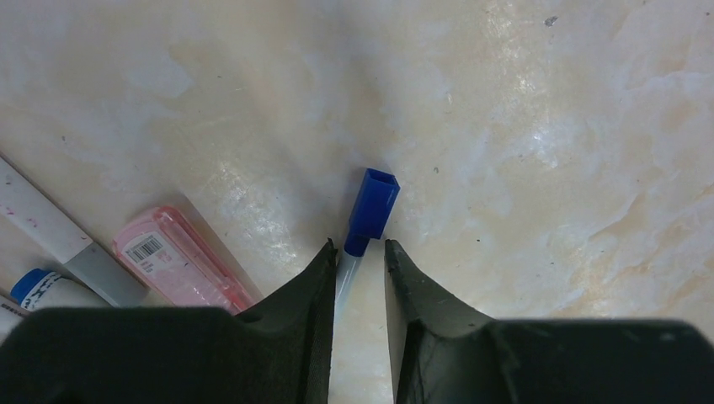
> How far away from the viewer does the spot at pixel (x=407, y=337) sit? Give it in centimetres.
8 centimeters.
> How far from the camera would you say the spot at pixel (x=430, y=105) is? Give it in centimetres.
13 centimeters.
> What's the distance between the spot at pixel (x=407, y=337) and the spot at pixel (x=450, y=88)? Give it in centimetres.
9 centimeters.
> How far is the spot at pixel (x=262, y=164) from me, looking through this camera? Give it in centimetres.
14 centimeters.
